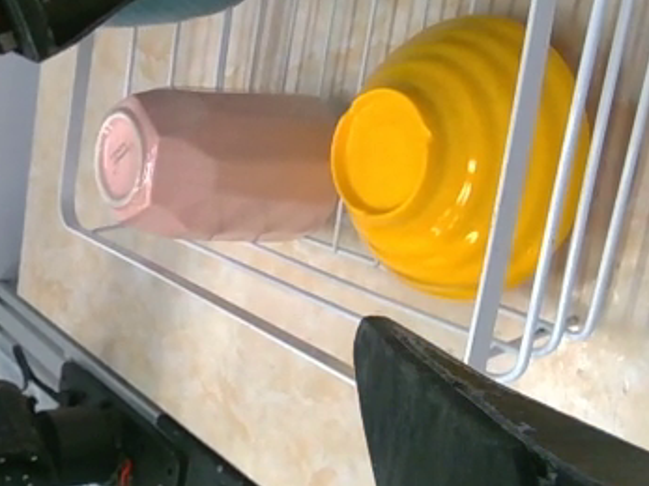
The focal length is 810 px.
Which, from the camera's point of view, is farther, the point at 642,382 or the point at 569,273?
the point at 642,382

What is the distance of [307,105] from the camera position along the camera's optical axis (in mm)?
425

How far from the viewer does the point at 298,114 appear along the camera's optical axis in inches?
16.34

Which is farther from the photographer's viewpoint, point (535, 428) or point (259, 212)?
point (259, 212)

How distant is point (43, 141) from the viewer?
0.768 meters

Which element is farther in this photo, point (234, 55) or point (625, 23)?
point (234, 55)

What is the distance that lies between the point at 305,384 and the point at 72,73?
15.67 inches

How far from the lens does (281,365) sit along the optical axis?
507 millimetres

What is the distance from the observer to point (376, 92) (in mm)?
350

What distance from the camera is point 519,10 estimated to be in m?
0.388

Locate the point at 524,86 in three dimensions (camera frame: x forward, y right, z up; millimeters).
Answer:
(255, 58, 47)

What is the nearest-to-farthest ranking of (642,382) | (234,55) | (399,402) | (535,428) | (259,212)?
(535,428) → (399,402) → (642,382) → (259,212) → (234,55)

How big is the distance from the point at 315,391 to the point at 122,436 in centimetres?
21.9

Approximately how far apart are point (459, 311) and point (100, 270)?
369 mm

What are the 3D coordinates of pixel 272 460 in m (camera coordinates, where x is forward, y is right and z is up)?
(0.512, -0.034, -0.136)

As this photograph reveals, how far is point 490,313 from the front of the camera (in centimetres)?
26.9

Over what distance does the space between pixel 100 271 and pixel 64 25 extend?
36.8cm

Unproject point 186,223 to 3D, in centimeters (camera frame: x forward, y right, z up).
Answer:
(38.8, -6.7, 0.9)

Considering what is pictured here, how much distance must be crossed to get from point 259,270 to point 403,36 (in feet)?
0.568

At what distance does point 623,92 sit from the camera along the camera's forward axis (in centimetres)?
35.5

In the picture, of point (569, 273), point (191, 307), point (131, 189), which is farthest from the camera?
point (191, 307)

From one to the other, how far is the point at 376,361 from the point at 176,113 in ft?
0.854

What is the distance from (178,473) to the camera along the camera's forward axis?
1.881 ft
